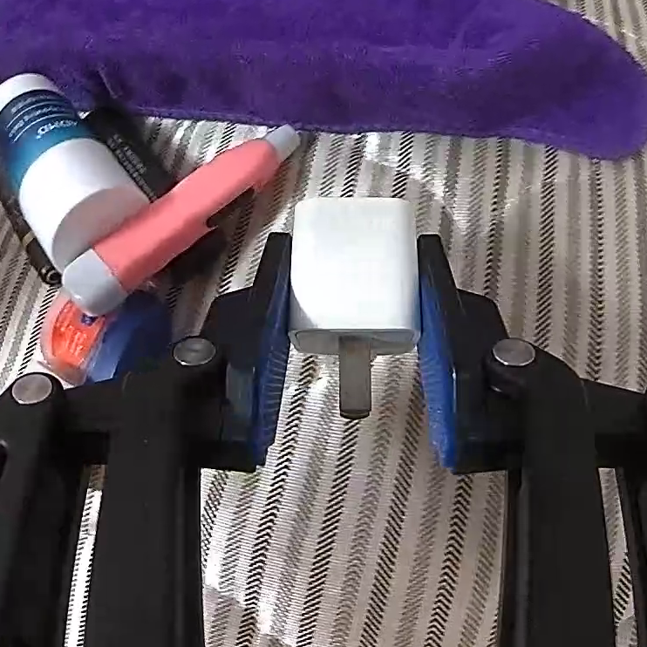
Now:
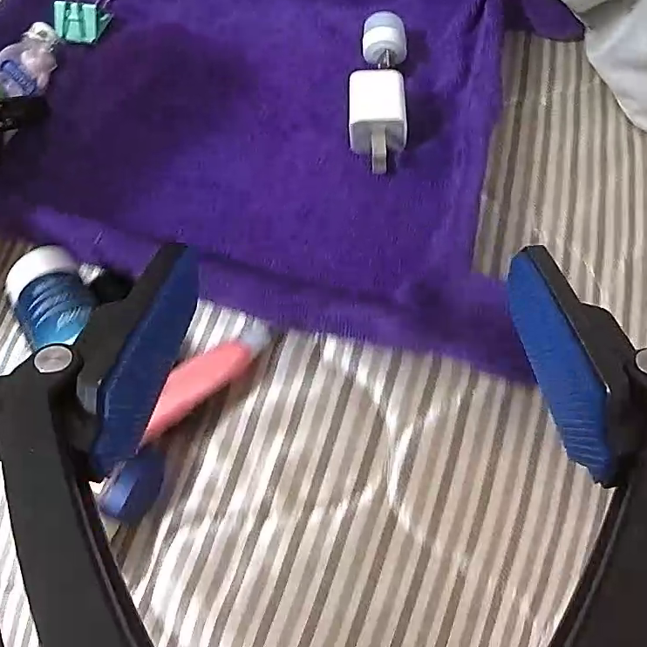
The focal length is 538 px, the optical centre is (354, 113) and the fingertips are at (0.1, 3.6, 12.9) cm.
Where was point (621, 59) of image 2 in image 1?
out of view
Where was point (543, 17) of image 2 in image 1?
out of view
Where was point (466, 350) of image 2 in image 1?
[537, 126]
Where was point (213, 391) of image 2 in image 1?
[232, 197]
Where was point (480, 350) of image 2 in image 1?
[553, 110]
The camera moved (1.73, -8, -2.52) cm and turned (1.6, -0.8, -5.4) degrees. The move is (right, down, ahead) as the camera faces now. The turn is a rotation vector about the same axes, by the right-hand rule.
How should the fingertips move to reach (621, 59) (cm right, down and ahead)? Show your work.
Same point in image 1: out of view, so can't triangulate
Depth by eye ≈ 24.3 cm
Right of the camera ≈ 13.2 cm
Down from the camera ≈ -2.7 cm
From the fingertips = (right, down, depth) - fingertips = (13.2, -2.7, 24.3) - (0.1, 3.6, 12.9) = (13.1, -6.3, 11.4) cm
Between the fingers? no
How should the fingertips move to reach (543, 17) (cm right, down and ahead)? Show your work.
Same point in image 1: out of view, so can't triangulate
Depth by eye ≈ 29.1 cm
Right of the camera ≈ 10.8 cm
Down from the camera ≈ -5.4 cm
From the fingertips = (right, down, depth) - fingertips = (10.8, -5.4, 29.1) - (0.1, 3.6, 12.9) = (10.7, -9.0, 16.2) cm
Between the fingers? no
